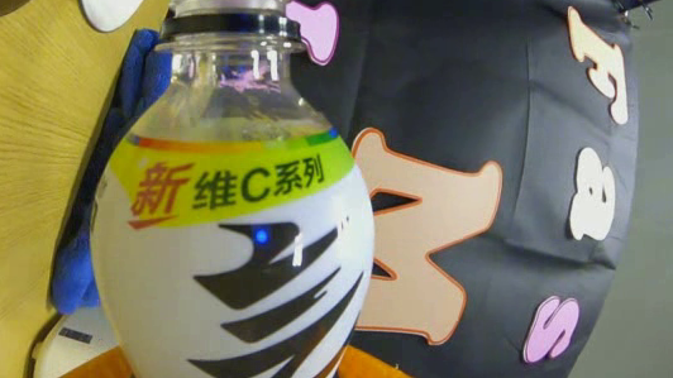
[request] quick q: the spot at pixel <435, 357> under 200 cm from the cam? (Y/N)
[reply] Y
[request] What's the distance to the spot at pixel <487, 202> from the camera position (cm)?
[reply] roughly 78.2 cm
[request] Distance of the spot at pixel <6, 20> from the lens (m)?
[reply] roughly 0.122 m
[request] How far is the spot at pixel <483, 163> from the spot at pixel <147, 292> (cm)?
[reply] roughly 79.0 cm
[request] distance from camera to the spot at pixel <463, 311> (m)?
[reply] roughly 0.772 m
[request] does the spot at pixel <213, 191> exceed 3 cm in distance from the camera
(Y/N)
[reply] Y
